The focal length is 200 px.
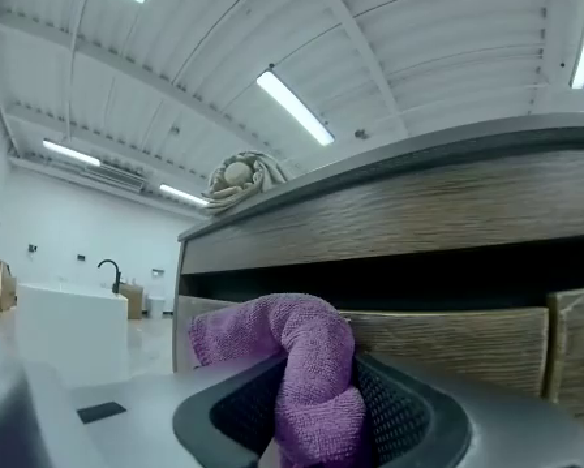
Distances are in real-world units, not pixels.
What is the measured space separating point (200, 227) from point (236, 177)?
9.2 centimetres

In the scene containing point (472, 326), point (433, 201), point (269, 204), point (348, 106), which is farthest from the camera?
point (348, 106)

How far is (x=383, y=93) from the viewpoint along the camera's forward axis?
5.704ft

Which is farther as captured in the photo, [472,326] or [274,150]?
[274,150]

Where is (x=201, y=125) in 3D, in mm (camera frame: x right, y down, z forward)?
(-1301, -1537, 2602)

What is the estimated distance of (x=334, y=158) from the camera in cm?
314.0

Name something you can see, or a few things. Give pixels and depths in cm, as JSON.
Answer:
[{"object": "purple cloth", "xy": [320, 393], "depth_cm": 7.0}]

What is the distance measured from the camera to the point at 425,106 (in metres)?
1.80

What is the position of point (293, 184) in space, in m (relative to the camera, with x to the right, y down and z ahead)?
(0.001, -0.038, 0.151)

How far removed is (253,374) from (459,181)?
0.435 feet

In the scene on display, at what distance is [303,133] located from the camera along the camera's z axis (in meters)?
2.71

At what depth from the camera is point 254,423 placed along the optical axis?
61 mm

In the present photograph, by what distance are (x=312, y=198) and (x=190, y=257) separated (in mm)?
205

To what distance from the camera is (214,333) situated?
108 mm

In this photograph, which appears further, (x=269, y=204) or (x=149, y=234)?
(x=149, y=234)

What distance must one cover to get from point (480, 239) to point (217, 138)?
132.97 inches

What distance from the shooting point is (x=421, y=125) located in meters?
2.17

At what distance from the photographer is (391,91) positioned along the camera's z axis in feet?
6.03
